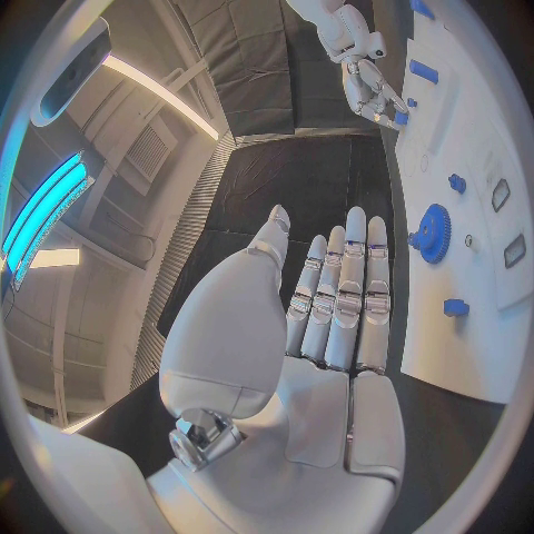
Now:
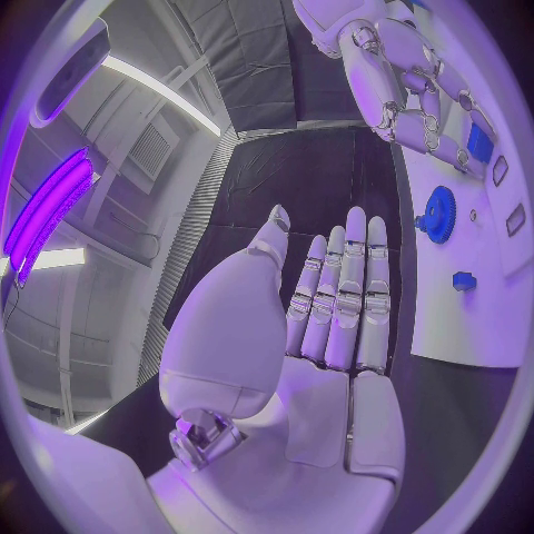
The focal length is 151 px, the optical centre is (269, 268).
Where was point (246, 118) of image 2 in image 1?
[244, 123]
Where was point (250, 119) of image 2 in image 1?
[248, 124]
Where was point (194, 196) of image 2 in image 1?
[190, 199]
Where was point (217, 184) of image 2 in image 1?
[214, 188]
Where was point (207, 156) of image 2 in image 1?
[204, 159]
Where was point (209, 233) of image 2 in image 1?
[205, 237]
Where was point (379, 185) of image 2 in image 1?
[375, 193]
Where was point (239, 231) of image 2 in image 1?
[234, 237]
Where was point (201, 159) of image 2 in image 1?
[199, 163]
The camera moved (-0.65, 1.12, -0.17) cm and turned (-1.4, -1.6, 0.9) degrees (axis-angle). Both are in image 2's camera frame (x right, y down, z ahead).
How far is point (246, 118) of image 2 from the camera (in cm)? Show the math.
Match in image 1: (244, 123)
Lens distortion: too large to triangulate
Depth ~ 112.5 cm
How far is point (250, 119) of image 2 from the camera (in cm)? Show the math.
Match in image 1: (248, 124)
Lens distortion: too large to triangulate
Depth ~ 112.5 cm
